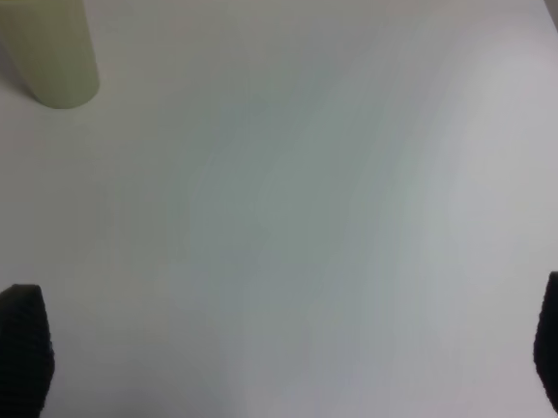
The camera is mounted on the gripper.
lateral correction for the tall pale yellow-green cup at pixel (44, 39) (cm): left: 15
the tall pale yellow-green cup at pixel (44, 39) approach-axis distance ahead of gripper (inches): 12
